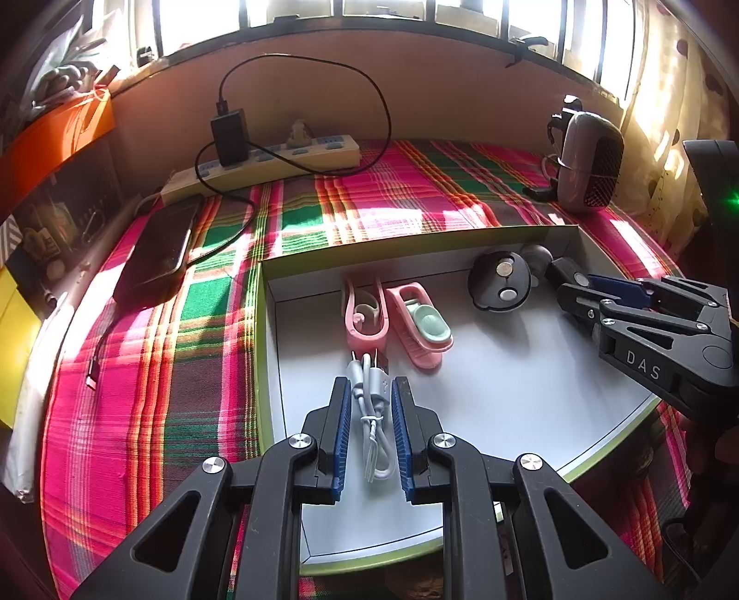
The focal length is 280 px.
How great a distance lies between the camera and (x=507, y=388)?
135 millimetres

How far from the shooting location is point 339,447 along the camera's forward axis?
7.8 cm

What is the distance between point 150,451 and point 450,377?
0.17 metres

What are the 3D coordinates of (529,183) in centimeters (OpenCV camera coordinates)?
(22.1, -18.0, 31.9)

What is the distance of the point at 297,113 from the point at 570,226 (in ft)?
1.27

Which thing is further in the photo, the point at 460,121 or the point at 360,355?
the point at 460,121

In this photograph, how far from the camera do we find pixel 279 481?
0.06 metres

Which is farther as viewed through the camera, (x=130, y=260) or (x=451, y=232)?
(x=130, y=260)

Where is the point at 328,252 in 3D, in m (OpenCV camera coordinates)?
(-0.023, -0.034, 0.152)

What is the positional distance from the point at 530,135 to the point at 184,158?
62.1 centimetres

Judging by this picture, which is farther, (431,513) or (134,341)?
(134,341)

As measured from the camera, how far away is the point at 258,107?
31.5cm

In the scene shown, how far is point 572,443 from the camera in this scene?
111mm

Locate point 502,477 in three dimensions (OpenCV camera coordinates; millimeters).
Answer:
(37, 46, 64)

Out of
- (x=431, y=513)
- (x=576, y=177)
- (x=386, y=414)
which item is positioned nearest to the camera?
(x=431, y=513)

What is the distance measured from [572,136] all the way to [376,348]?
1.027ft

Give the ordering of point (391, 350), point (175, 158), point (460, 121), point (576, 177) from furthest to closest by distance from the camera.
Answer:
point (460, 121)
point (175, 158)
point (576, 177)
point (391, 350)

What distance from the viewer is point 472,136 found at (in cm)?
41.1

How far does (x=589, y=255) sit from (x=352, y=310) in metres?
0.19

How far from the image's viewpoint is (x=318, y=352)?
5.83 inches

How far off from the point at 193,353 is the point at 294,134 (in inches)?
11.47

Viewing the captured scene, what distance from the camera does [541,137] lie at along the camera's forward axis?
1.351 ft

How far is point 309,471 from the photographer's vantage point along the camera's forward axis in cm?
7.0
